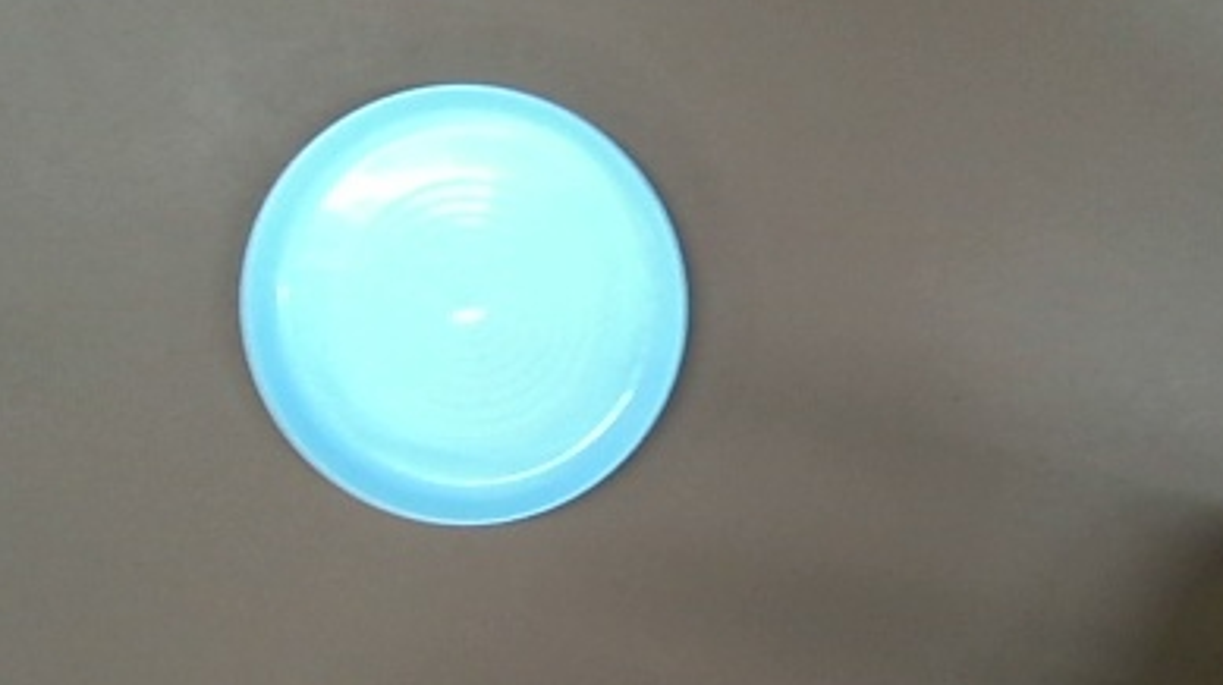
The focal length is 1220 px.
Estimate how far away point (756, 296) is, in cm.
54.0
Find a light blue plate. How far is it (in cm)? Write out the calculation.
Position in the image: (460, 278)
Opposite edges: (243, 304), (686, 304)
Span in pixels = 686 − 243 = 443 px
True span ≈ 18.7 cm
Distance = focal length × true span / span in pixels = 1220 × 18.7 / 443 = 51.5 cm
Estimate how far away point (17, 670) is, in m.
0.540
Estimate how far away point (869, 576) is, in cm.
56.1
